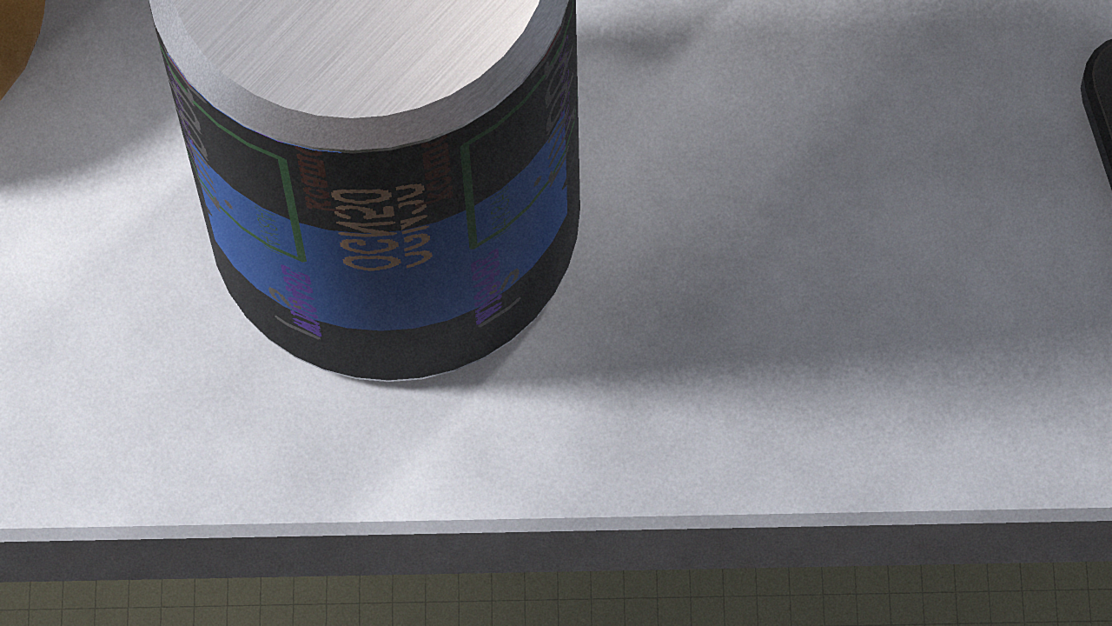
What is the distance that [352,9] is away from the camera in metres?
0.579

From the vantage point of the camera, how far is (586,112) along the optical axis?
694 millimetres

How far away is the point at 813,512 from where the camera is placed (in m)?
0.659

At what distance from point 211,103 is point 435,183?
0.041 metres

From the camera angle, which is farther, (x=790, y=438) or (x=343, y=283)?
(x=790, y=438)

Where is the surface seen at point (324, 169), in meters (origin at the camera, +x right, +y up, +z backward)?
(-0.039, 0.024, -0.581)

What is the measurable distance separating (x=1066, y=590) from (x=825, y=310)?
3.053ft

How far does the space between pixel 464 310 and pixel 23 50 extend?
104mm

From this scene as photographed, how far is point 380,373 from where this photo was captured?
2.174 feet

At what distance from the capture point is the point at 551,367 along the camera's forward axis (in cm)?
67.2

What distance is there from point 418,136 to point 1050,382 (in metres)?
0.159

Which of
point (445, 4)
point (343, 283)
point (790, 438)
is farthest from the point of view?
point (790, 438)

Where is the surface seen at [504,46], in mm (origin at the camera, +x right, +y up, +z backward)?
(-9, 45, -576)

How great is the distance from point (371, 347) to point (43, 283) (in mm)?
74

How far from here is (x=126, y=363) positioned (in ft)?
2.209

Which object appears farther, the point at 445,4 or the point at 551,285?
the point at 551,285

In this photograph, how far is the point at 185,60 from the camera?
579 millimetres

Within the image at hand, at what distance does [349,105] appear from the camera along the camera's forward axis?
1.876ft

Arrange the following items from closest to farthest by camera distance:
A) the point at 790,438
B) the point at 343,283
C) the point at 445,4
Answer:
the point at 445,4 → the point at 343,283 → the point at 790,438

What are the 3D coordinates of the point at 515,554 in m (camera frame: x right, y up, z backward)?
(-0.008, -0.047, -0.672)

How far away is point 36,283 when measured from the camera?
26.79 inches

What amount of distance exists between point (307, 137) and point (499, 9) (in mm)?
39

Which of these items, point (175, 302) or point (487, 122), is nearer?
point (487, 122)
